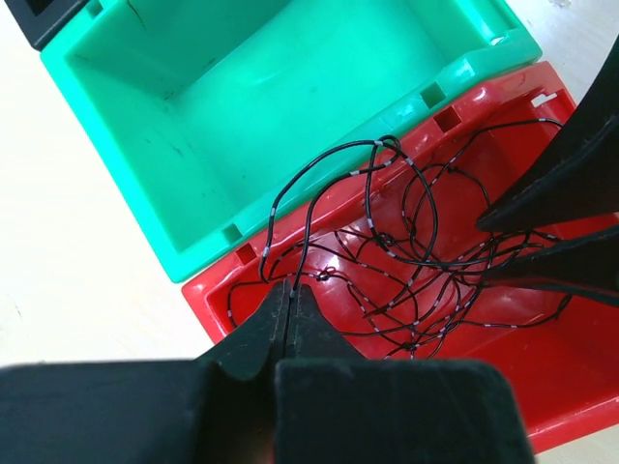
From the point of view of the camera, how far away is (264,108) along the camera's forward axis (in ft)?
0.719

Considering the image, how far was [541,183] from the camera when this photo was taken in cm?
11.7

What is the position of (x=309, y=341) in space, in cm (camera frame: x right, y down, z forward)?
(0.0, 2.2, 8.0)

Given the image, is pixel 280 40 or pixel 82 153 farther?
pixel 82 153

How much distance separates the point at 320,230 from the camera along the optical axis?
0.489 ft

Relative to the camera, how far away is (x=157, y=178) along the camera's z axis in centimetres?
17.0

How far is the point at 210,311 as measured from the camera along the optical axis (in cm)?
15.4

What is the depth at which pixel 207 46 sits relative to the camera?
200mm

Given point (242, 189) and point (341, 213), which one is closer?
point (341, 213)

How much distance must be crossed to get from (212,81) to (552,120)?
0.179 m

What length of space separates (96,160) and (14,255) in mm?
103

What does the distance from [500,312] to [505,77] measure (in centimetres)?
12.1

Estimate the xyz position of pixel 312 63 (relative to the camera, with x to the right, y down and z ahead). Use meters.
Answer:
(0.000, -0.097, 0.210)

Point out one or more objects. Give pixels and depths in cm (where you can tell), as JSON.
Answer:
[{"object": "green bin", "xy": [290, 96], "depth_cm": 21.5}, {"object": "black wire", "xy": [386, 145]}, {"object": "red bin", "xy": [561, 406], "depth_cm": 13.6}]

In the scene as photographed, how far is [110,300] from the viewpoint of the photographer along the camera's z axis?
0.262m

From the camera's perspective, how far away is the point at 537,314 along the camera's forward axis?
0.193m

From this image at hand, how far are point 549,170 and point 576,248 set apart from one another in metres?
0.026
